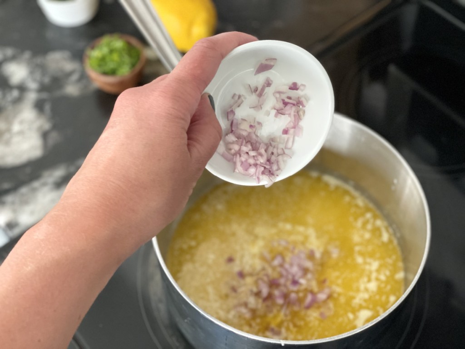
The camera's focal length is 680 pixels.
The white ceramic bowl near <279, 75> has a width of 9.7 centimetres.
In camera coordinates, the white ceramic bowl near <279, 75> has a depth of 47.6 centimetres.
